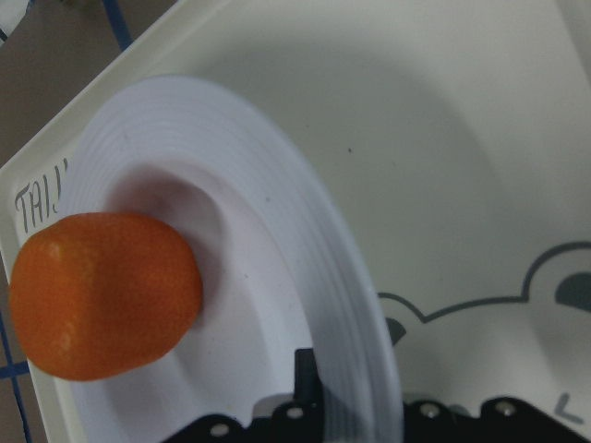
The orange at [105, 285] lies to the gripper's left.
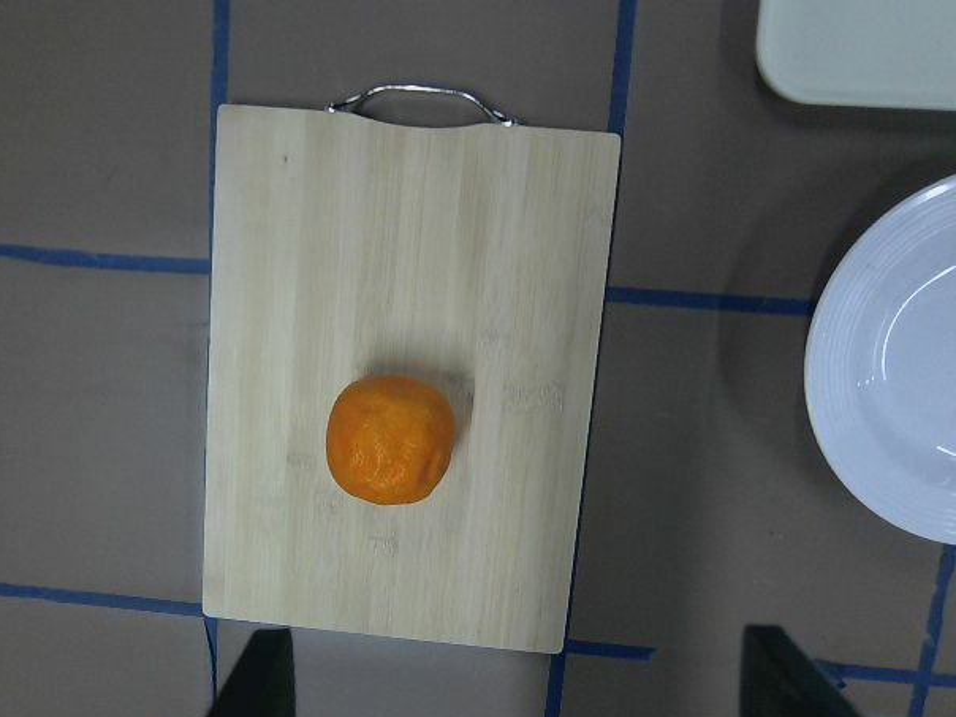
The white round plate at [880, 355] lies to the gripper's right.
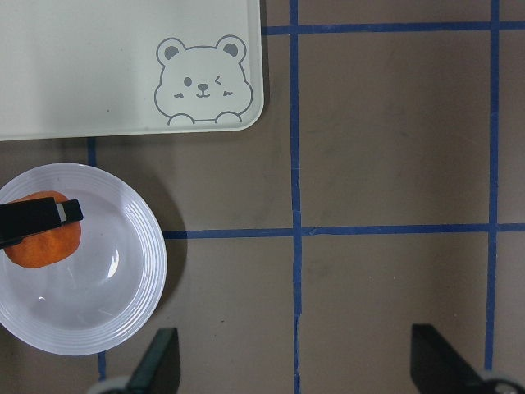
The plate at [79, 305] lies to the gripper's left.
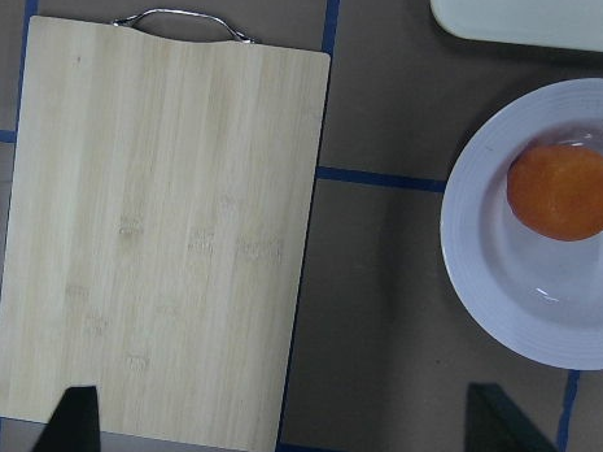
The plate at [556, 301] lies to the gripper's right.
